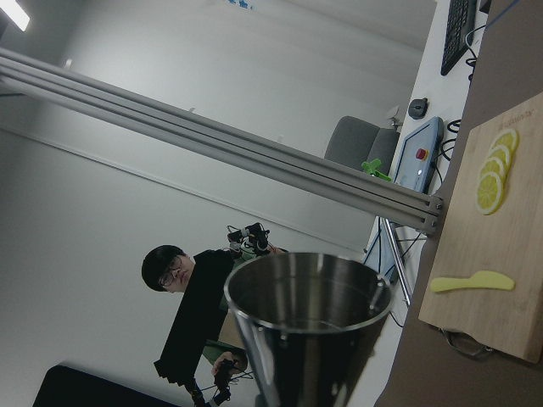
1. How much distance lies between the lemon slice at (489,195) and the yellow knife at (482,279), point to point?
Roughly 116 mm
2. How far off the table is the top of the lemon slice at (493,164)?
Roughly 28 mm
